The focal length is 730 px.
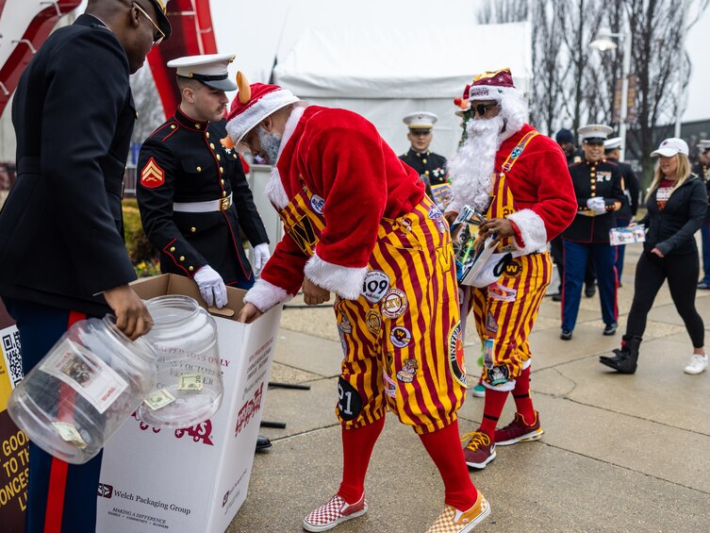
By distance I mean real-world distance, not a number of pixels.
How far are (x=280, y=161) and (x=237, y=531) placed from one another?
58.2 inches

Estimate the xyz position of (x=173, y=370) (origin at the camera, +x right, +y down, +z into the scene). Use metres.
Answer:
(-0.59, 0.34, 2.40)

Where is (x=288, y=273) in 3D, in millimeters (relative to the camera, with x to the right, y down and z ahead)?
(-251, 26, 2806)

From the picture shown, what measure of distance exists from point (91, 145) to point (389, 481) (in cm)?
223

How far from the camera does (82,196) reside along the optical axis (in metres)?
1.88

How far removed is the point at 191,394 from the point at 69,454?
561 mm

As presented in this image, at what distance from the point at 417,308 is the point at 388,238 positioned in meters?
0.28

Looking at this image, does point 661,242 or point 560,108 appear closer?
point 661,242

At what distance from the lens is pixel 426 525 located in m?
3.04

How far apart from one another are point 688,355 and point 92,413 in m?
5.58

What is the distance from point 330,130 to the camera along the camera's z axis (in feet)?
8.23

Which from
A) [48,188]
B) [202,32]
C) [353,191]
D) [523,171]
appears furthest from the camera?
[202,32]

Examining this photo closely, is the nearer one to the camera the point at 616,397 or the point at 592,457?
the point at 592,457

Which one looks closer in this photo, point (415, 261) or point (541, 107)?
point (415, 261)

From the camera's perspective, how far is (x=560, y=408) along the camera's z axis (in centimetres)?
471

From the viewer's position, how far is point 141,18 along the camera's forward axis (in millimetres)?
2191

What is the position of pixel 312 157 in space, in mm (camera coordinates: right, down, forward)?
(-147, -381, 2568)

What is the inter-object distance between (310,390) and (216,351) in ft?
8.17

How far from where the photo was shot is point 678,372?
5.70m

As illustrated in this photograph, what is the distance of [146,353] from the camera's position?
215cm

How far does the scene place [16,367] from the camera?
2823mm

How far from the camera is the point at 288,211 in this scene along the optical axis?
9.26 feet

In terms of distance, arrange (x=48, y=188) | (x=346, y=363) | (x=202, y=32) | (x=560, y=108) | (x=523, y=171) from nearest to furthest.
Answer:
1. (x=48, y=188)
2. (x=346, y=363)
3. (x=523, y=171)
4. (x=202, y=32)
5. (x=560, y=108)
